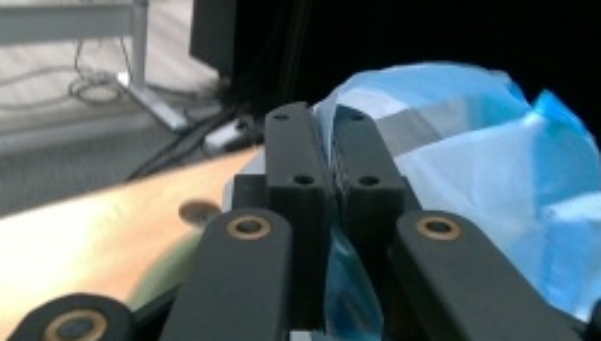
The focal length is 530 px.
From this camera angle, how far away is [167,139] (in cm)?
192.6

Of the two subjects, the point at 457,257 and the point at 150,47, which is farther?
the point at 150,47

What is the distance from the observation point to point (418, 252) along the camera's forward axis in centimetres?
7.0

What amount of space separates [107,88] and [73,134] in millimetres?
407

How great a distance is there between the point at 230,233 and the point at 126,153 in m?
1.826

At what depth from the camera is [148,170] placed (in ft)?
5.707

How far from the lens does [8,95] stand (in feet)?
6.459

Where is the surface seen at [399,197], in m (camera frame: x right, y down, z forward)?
(0.016, 0.004, 0.086)

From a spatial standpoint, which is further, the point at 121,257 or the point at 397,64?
the point at 397,64

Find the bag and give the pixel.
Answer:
[481, 165]

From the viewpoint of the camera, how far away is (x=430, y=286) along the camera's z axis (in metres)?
0.065

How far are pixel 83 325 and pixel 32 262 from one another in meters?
0.471

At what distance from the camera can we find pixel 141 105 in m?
2.107

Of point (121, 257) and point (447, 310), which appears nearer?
point (447, 310)

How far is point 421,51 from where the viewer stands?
4.931ft

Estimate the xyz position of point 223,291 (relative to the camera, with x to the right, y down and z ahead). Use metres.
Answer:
(-0.009, 0.014, 0.062)

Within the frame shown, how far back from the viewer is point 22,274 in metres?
0.456

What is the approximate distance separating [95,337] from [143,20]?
212.8cm
